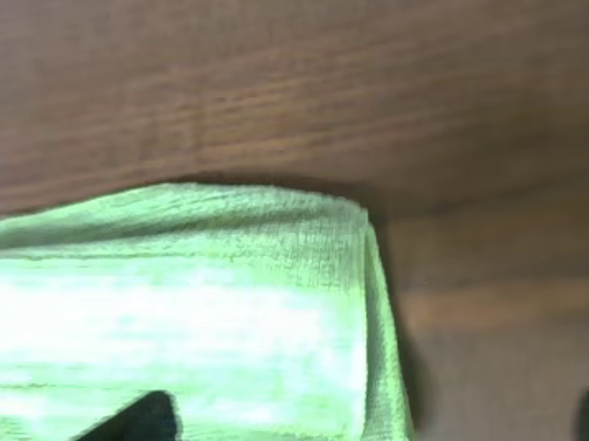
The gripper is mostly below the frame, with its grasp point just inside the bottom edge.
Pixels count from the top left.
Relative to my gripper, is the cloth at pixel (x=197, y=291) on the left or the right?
left

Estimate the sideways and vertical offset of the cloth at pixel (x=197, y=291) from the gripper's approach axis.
6.1 centimetres to the left / 2.5 centimetres down

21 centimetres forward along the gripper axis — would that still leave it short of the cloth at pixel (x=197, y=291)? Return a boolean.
false

